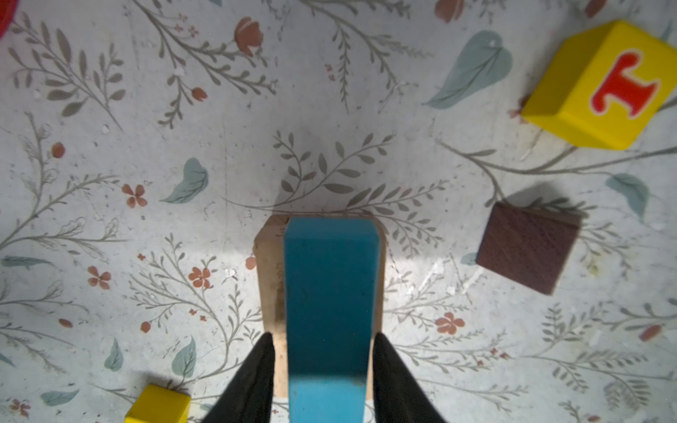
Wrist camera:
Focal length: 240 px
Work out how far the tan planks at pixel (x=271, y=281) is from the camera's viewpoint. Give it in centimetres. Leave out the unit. 9.4
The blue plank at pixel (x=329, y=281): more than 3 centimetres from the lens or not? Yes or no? Yes
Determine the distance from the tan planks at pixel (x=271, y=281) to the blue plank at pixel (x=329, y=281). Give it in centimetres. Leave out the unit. 2.8
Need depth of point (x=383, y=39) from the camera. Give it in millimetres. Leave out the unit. 96
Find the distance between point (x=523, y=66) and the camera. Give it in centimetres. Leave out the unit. 10.0
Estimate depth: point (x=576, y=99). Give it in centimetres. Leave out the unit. 8.7
